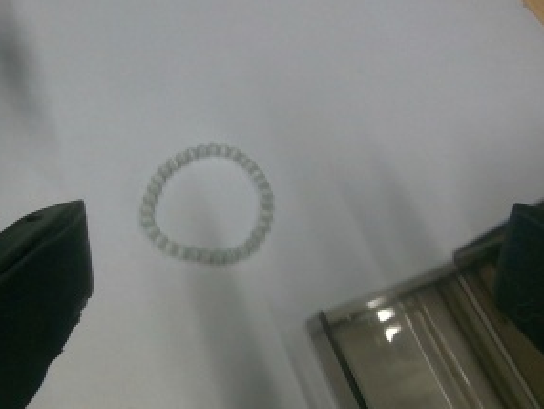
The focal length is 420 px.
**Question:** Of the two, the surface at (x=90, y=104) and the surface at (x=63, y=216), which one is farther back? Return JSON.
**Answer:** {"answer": "surface at (x=90, y=104)"}

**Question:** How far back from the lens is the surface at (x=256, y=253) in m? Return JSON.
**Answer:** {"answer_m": 0.199}

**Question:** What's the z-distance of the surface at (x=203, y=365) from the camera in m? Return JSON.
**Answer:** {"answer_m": 0.175}

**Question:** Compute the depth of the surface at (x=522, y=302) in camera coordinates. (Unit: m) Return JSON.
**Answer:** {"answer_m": 0.083}

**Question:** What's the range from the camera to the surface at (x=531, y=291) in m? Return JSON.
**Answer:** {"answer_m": 0.081}

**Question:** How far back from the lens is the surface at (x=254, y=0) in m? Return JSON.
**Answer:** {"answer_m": 0.271}

